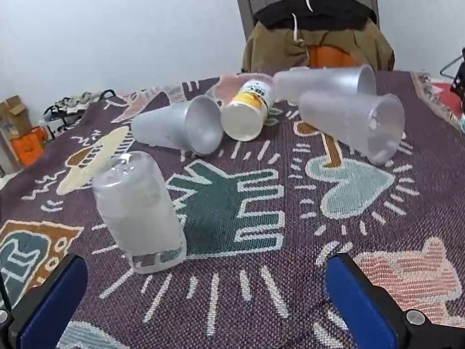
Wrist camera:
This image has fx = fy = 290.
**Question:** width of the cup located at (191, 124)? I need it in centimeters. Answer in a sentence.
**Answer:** The cup located at (191, 124) is roughly 7.1 cm across.

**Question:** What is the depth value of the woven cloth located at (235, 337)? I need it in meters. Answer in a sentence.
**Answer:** The distance from the camera to the woven cloth located at (235, 337) is 0.195 m.

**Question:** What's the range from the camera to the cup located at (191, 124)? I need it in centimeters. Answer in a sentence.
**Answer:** The distance between the lens and the cup located at (191, 124) is 38.6 cm.

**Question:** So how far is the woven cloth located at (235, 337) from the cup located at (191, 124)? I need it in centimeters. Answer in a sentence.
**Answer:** The distance of the woven cloth located at (235, 337) from the cup located at (191, 124) is about 27.5 cm.

